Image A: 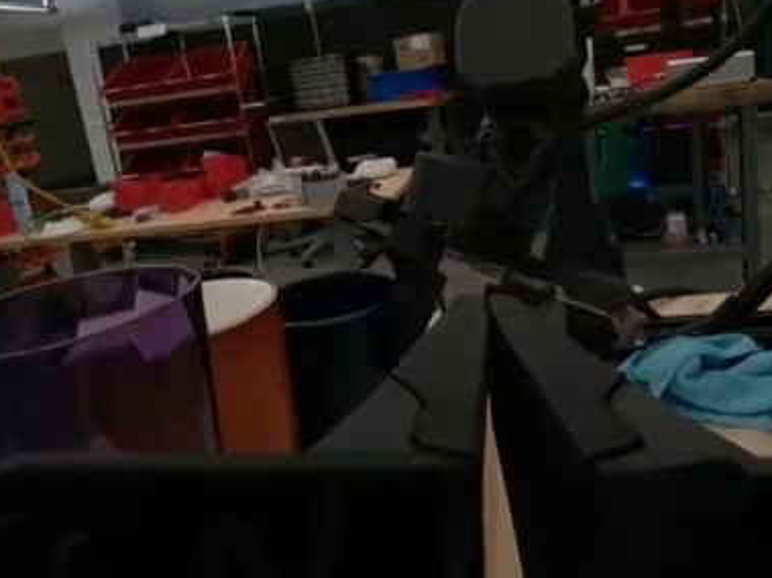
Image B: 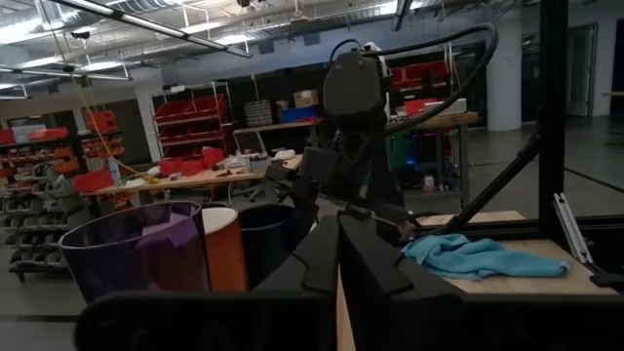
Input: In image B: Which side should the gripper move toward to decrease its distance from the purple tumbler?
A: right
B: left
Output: B
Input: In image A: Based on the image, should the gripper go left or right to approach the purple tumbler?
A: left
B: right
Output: A
